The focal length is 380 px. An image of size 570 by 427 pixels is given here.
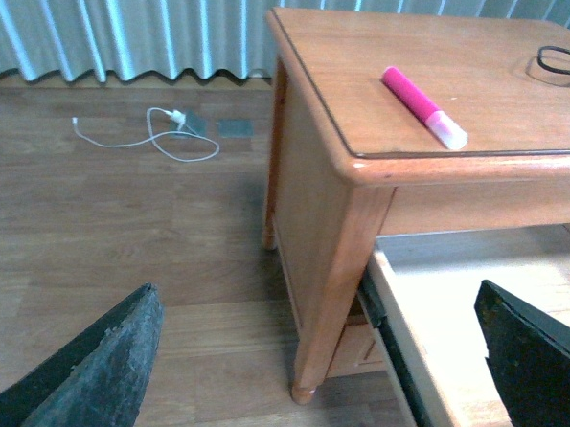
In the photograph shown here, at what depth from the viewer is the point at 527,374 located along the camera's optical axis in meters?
0.081

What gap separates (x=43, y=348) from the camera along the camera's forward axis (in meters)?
0.666

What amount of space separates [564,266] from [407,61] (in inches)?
13.49

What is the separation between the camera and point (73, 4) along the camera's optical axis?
1.234 metres

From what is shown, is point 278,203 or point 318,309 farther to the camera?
point 278,203

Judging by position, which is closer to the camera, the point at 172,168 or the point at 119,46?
the point at 172,168

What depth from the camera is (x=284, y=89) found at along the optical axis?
0.589 meters

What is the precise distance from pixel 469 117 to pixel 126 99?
4.356 feet

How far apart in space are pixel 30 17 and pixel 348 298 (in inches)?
56.20

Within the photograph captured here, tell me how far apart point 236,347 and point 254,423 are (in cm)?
14.1

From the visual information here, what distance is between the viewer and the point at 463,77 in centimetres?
42.7

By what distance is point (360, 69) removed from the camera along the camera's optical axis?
0.413 m

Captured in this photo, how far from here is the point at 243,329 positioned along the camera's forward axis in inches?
28.93

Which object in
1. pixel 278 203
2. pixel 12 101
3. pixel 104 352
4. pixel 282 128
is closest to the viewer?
pixel 104 352

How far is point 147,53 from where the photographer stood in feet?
4.660

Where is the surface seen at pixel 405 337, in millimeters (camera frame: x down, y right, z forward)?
(107, 104, 329)

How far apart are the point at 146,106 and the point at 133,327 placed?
4.668 ft

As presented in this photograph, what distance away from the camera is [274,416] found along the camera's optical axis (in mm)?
616

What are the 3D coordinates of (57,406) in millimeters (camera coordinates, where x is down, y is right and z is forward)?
(32, -38, 62)

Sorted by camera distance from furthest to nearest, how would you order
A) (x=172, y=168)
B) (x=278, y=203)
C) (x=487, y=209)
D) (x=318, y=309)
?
(x=172, y=168) → (x=278, y=203) → (x=318, y=309) → (x=487, y=209)

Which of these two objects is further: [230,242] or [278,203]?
[230,242]

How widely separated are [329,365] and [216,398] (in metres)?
0.222

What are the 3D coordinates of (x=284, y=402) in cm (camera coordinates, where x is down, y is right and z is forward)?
(32.0, -0.2, 63.5)
